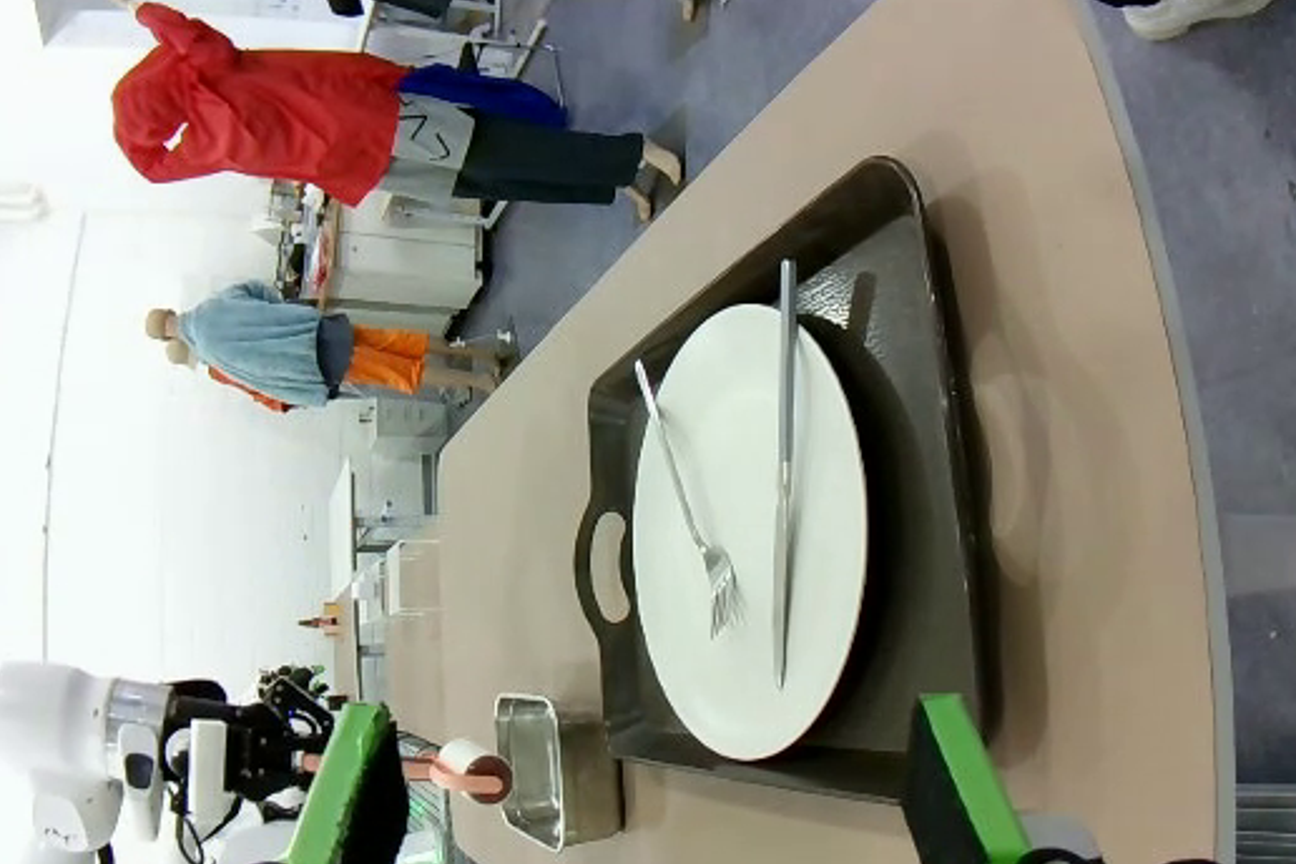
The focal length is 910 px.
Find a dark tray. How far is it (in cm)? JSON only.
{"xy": [875, 277], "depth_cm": 43.8}
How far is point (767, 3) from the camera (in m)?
2.07
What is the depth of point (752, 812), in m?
0.53
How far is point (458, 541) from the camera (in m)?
1.24
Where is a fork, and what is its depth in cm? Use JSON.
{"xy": [717, 566], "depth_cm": 54.8}
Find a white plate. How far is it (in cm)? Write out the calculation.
Position in the image: (717, 395)
Edge pixels: (748, 307), (748, 759)
Apparent size = 759 − 307 = 452 px
True size ≈ 25.5 cm
Distance = focal length × true size / apparent size = 910 × 25.5 / 452 = 51.3 cm
